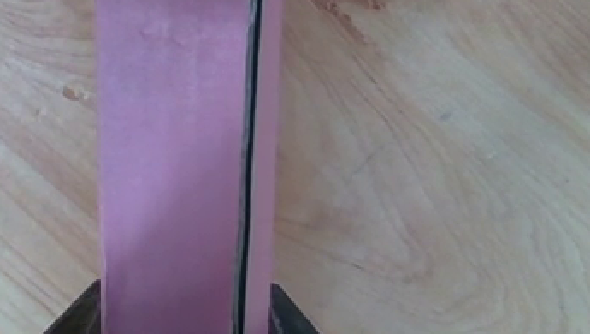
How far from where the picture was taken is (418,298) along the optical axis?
0.189 meters

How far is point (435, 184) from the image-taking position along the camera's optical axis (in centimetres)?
18.6

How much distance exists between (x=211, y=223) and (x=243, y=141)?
1.2 cm

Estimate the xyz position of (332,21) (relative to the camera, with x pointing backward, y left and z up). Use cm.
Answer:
(-17.9, -0.8, 3.4)

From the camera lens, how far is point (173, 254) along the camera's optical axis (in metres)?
0.102

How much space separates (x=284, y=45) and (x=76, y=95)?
0.170ft

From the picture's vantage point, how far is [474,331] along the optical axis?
19.1 centimetres

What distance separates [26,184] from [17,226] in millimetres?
11

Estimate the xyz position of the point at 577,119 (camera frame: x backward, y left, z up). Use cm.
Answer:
(-18.7, -6.6, 1.1)

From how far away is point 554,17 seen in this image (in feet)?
0.601

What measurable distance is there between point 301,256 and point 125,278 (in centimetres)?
8.7

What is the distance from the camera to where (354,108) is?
0.182 m

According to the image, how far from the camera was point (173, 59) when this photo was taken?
98 mm

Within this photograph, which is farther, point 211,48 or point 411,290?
point 411,290

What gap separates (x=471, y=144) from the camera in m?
0.185

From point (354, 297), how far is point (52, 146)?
0.085m

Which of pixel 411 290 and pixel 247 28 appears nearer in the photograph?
pixel 247 28

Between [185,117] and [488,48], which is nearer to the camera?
[185,117]

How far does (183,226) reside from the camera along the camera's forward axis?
10.1 centimetres

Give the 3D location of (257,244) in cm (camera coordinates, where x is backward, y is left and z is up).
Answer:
(-10.3, 0.6, -1.1)
